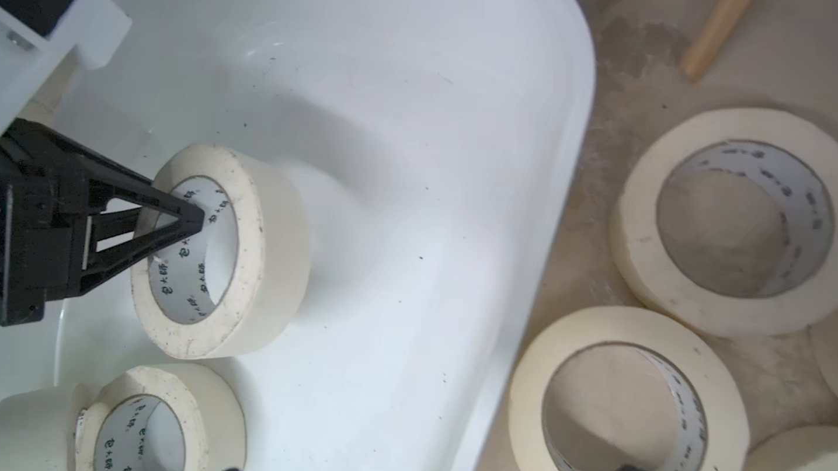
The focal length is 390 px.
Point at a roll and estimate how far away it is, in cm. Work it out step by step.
Location: (764, 145)
Endpoints: (696, 329), (798, 118)
Size in pixels = √((798 − 696)² + (329 − 118)²) = 234 px
Physical size ≈ 11.8 cm
Distance = focal length × physical size ÷ size in pixels = 390 × 11.8 ÷ 234 = 19.7 cm
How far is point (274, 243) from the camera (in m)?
0.221
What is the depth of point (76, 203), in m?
0.179
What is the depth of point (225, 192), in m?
0.224
